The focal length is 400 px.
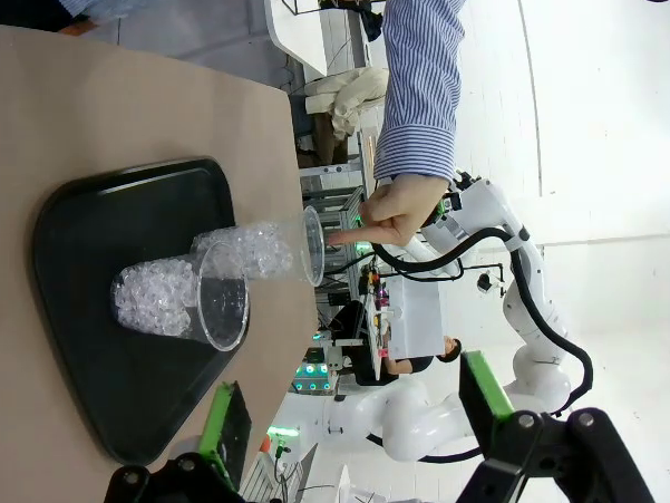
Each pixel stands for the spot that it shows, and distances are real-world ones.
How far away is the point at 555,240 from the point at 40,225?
13.469 feet

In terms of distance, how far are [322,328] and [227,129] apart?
100.83 inches

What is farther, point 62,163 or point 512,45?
point 512,45

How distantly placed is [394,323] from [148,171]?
2466mm

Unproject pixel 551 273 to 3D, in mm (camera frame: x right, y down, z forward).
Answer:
(2187, 209, 3659)

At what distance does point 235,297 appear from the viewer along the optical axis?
0.364 meters

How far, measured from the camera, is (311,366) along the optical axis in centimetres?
305.0

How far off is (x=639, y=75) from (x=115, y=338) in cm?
452.1

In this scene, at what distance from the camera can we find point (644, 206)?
10.594ft

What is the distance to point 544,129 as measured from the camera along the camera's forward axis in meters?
3.328

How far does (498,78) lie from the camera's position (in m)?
3.299

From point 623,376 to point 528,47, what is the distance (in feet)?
10.275

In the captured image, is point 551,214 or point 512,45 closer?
point 512,45

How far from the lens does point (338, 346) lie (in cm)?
285.9

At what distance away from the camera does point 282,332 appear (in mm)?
767

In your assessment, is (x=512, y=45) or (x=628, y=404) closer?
(x=628, y=404)

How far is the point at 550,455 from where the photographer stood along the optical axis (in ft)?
0.285

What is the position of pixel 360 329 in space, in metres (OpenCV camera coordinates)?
(0.183, 0.560, 2.836)

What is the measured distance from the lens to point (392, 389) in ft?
3.029

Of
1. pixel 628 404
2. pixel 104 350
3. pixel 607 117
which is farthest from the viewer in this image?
pixel 607 117

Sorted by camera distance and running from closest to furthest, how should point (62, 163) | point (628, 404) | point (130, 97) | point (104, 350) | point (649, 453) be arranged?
point (62, 163) < point (104, 350) < point (130, 97) < point (649, 453) < point (628, 404)

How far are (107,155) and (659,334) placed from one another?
485.0 centimetres

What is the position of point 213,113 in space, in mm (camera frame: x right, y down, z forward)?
(-170, -194, 522)
